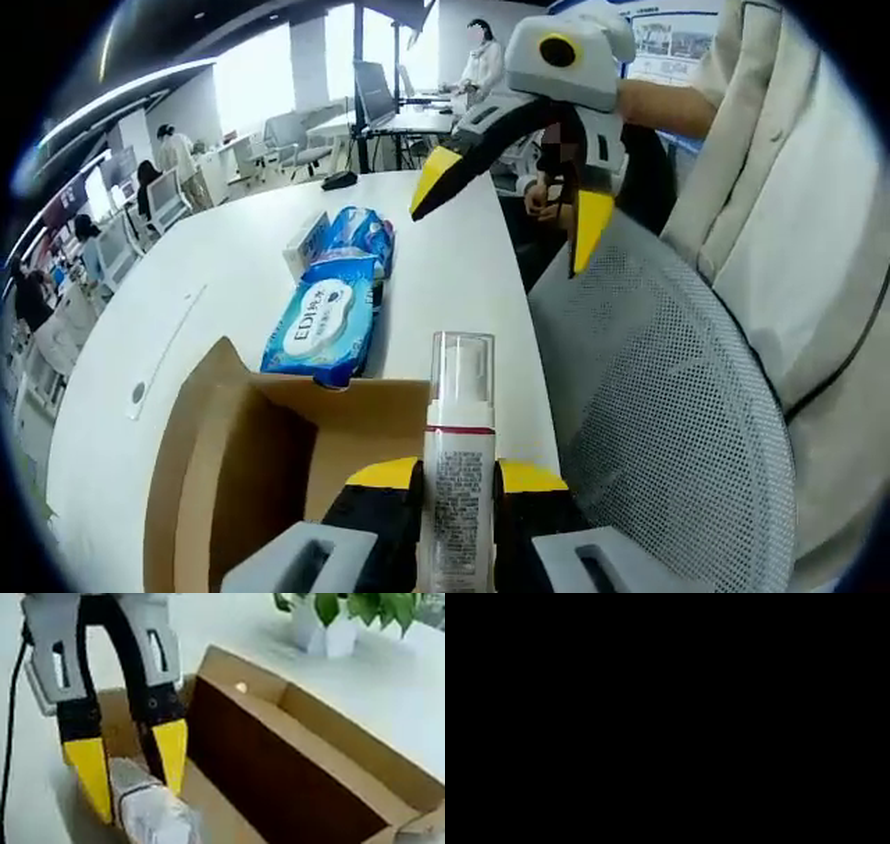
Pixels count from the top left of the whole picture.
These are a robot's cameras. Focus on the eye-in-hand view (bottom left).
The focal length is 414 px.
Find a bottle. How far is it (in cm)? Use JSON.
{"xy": [160, 817], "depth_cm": 17.8}
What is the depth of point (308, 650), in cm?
82.4
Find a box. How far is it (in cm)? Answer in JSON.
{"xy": [292, 807], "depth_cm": 35.4}
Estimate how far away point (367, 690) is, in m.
0.680
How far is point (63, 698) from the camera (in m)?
0.208
